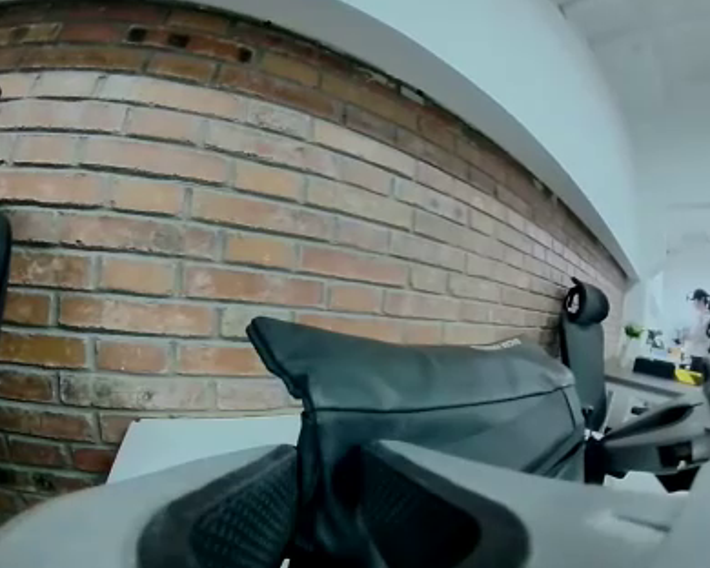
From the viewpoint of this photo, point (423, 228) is 0.586 metres away.
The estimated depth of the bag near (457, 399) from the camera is 0.133 metres.
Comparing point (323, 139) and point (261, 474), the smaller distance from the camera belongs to point (261, 474).
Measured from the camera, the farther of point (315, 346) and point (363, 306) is point (363, 306).
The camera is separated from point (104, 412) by 0.281 metres.
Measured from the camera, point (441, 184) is 0.616 metres away.
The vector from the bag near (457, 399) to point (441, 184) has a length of 0.581 metres.
